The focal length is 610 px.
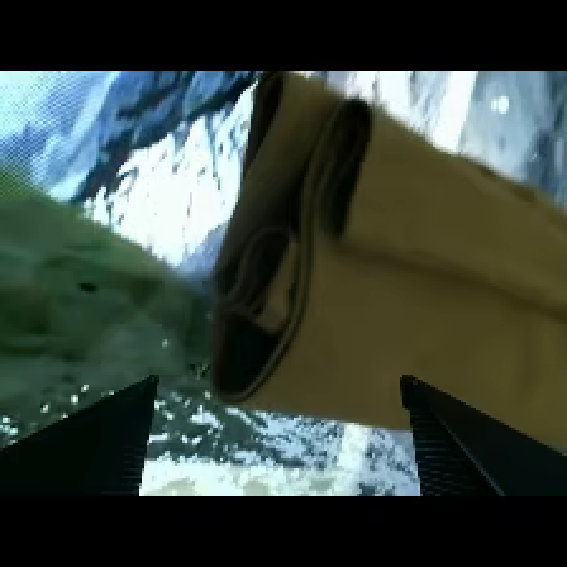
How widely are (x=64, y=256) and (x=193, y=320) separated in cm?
5.7

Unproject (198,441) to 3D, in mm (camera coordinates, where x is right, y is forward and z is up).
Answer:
(-28, 254, -62)

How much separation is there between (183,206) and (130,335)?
2.12 inches

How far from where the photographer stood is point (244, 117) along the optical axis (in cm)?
24.7

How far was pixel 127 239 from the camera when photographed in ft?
0.744

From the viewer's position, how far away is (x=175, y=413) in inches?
9.69

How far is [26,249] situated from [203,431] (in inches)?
4.05

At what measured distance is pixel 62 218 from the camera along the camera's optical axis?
213 millimetres

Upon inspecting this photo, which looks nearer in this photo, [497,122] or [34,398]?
[34,398]

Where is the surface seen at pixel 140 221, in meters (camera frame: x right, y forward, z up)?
(-0.047, 0.228, 0.027)

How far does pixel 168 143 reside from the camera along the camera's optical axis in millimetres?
231

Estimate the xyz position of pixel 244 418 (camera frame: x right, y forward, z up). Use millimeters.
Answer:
(-9, 265, -55)

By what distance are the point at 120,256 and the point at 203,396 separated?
6.8 cm

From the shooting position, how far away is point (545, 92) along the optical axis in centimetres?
36.7

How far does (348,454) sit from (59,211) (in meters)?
0.180

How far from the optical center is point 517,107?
354 mm

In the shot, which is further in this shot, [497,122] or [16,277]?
[497,122]

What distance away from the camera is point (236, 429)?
263 mm

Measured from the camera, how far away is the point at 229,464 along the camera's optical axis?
264 millimetres

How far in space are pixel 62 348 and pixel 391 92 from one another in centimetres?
19.5
